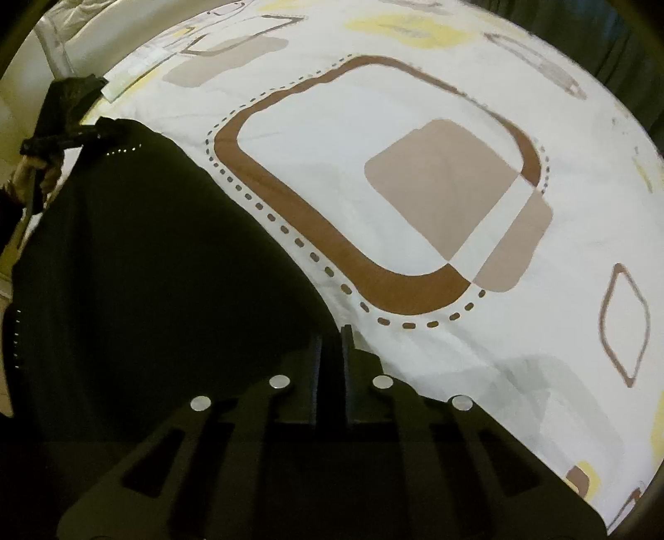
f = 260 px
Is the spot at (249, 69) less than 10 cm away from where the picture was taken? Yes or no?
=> no
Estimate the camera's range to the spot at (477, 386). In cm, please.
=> Close to 11.1 cm.
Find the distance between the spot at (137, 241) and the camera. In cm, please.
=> Around 14.9 cm.
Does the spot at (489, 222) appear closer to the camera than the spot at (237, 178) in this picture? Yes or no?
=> yes
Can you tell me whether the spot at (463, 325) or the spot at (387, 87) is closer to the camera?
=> The spot at (463, 325), I think.
